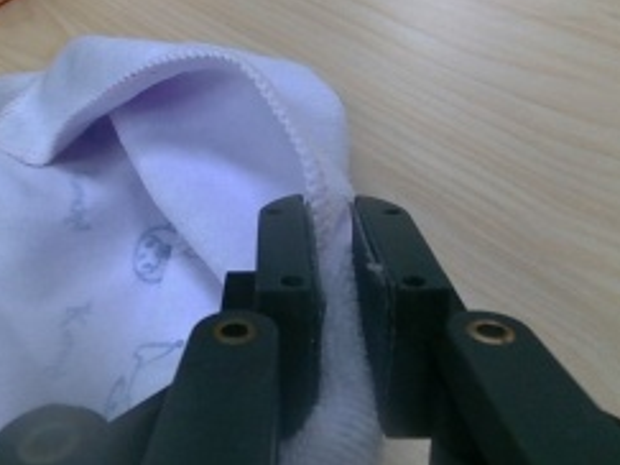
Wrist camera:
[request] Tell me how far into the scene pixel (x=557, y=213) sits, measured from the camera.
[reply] 20.0 centimeters.
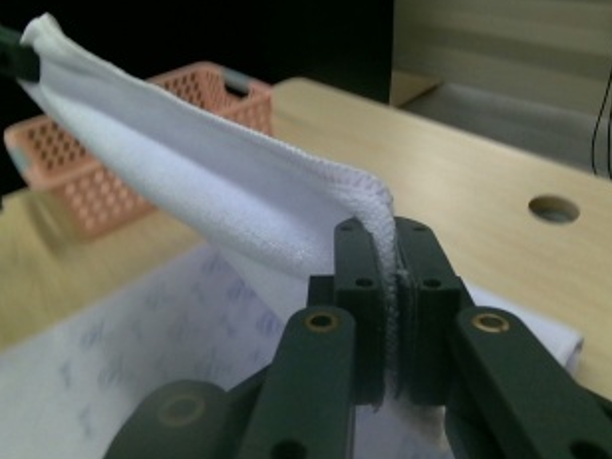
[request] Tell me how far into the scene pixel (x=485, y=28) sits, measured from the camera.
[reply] 143.2 centimeters.
